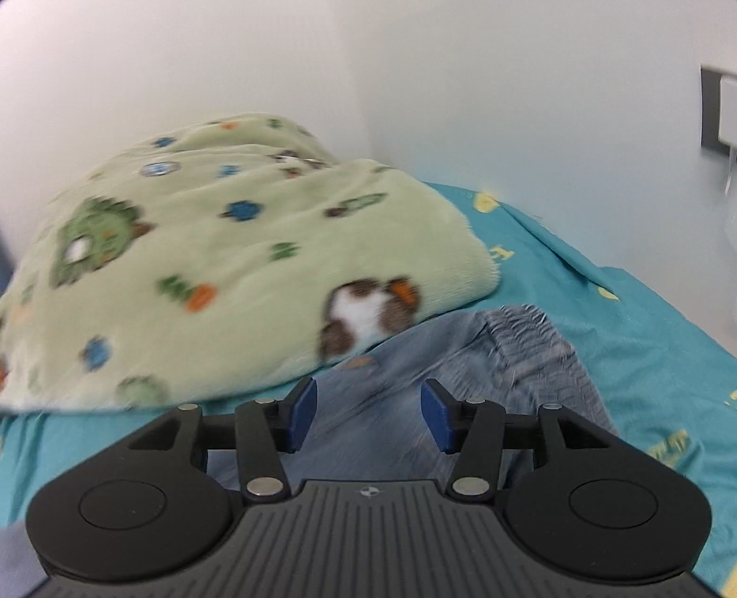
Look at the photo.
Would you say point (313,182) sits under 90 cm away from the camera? Yes
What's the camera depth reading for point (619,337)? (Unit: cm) Approximately 23.1 cm
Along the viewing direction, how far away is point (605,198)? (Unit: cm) Approximately 34.6 cm
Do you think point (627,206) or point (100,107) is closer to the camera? Point (627,206)
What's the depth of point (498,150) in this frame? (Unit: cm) Approximately 49.9 cm
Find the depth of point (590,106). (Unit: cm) Approximately 29.8 cm
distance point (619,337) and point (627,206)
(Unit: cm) Approximately 19.0 cm
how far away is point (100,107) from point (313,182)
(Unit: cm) Approximately 73.8 cm
